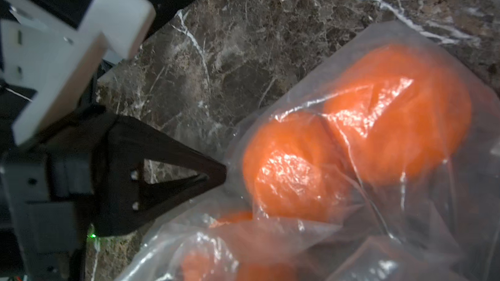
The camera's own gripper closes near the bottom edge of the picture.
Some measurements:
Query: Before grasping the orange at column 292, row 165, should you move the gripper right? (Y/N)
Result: Y
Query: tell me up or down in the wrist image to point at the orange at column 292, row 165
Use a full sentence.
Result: It has to go up to point at the orange at column 292, row 165.
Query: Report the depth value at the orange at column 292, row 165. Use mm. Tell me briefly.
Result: Estimated at 130 mm.
